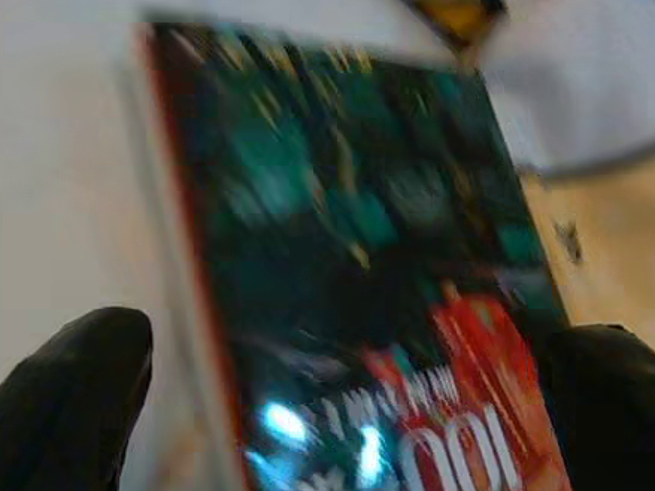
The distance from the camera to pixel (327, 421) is 14.7 cm.
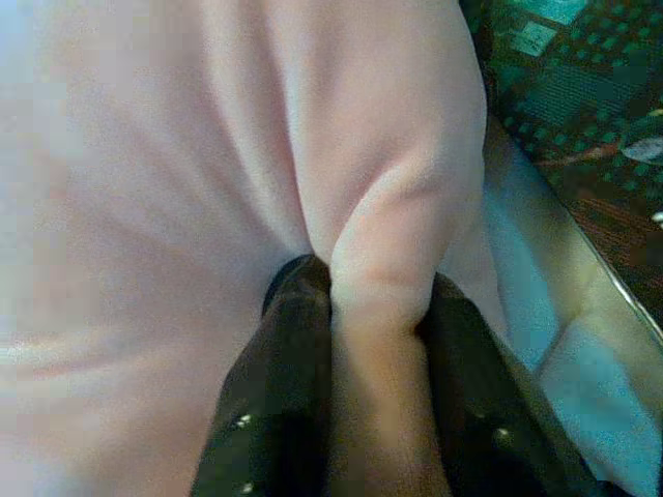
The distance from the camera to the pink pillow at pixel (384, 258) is 7.9 cm.
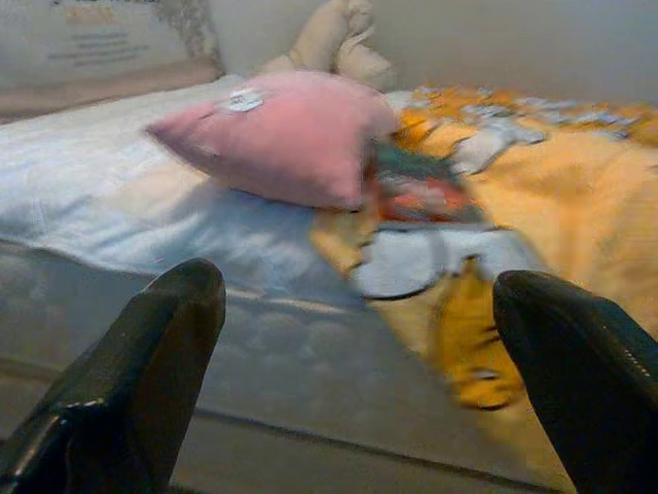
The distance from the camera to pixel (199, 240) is 53.2 cm.
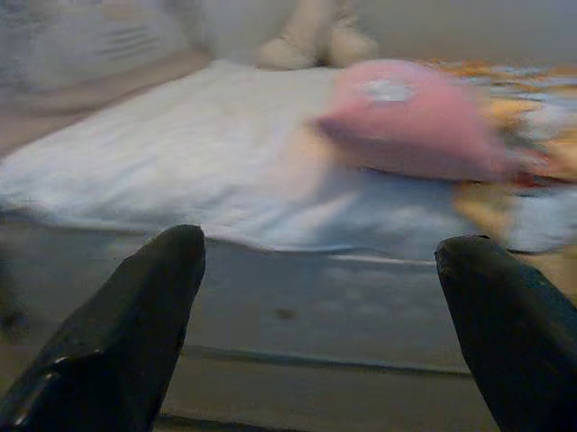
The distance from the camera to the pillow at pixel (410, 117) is 48.6 cm.
